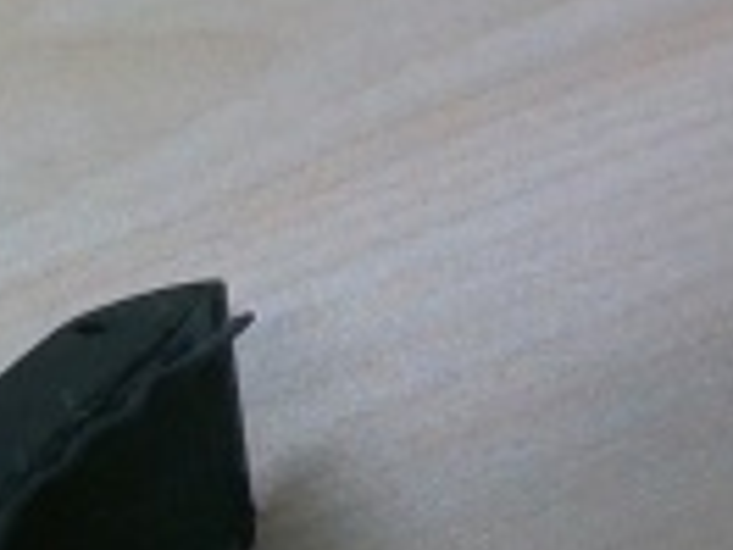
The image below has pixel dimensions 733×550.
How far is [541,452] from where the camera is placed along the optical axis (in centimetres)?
10.5

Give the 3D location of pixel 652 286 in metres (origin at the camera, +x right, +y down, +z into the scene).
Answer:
(0.027, 0.001, 0.111)

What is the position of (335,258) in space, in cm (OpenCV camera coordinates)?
(-0.2, -0.2, 11.9)

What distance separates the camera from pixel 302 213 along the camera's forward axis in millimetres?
122

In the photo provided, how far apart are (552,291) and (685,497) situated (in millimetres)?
23

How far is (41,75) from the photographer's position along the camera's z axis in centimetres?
13.6

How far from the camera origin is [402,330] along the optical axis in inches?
4.47

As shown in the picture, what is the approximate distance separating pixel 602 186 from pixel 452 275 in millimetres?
17

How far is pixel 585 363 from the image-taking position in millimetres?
108

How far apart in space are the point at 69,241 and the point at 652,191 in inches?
2.22

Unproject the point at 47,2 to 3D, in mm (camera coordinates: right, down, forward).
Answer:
(-33, -29, 141)

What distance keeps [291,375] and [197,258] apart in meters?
0.016

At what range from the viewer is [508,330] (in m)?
0.111

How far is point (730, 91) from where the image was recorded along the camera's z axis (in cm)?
11.9

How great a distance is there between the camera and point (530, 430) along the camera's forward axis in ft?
0.348

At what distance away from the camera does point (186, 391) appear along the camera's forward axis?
8.4cm
